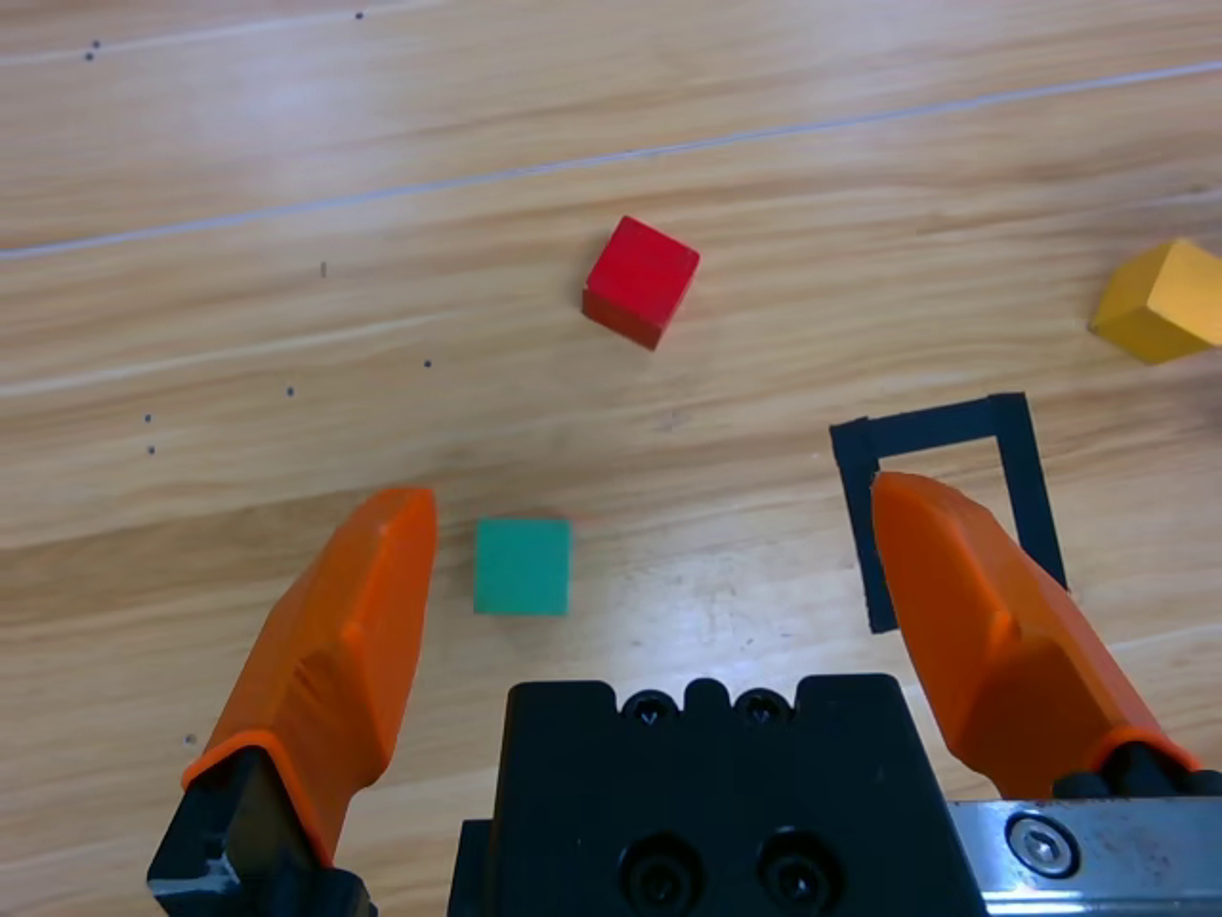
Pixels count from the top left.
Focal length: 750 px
What's the green cube seen at (520, 553)'s width, in cm? Format: JSON

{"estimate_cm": 4.0}

Find the distance between the green cube seen at (520, 553) and the camera. [cm] Format: JSON

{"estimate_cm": 32.0}

How far should the jaws open to grab the red cube seen at (642, 276), in cm? Format: JSON

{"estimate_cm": 4.0}

